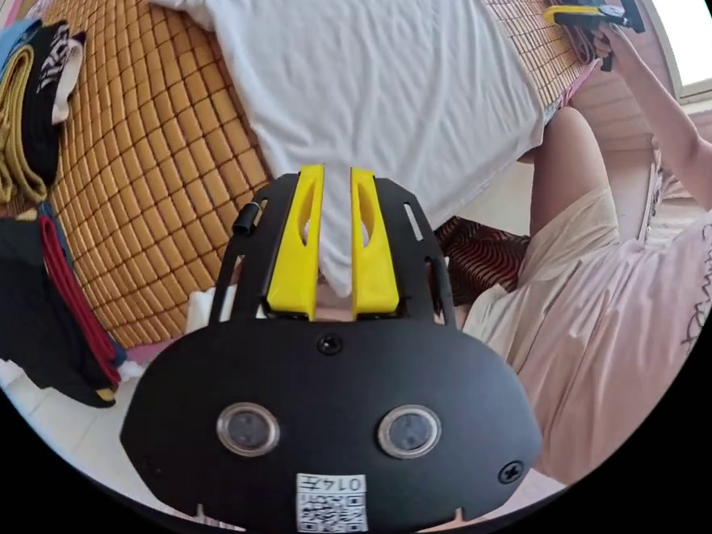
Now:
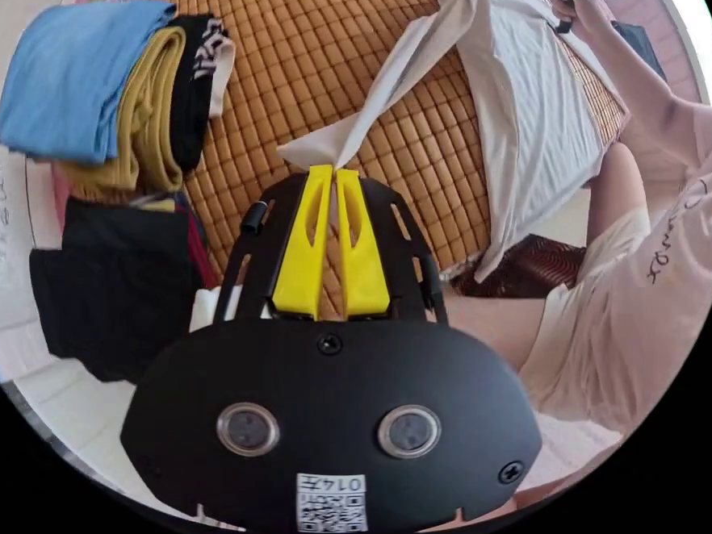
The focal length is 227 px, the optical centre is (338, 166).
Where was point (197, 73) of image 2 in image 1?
[43, 83]
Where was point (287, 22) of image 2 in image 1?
[132, 10]
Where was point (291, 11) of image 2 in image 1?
out of view
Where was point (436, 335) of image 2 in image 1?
on the gripper
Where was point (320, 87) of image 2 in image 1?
[145, 73]
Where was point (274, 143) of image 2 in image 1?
[104, 142]
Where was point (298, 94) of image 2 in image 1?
[126, 86]
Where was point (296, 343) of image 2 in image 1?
on the gripper
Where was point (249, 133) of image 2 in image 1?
[88, 134]
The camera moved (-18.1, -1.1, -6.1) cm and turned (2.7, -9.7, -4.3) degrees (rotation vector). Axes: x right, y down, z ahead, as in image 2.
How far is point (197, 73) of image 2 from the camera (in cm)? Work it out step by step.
In image 1: (43, 83)
Lens distortion: too large to triangulate
Depth by eye ≈ 25.5 cm
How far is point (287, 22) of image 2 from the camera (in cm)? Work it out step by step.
In image 1: (132, 10)
Lens distortion: too large to triangulate
Depth by eye ≈ 34.2 cm
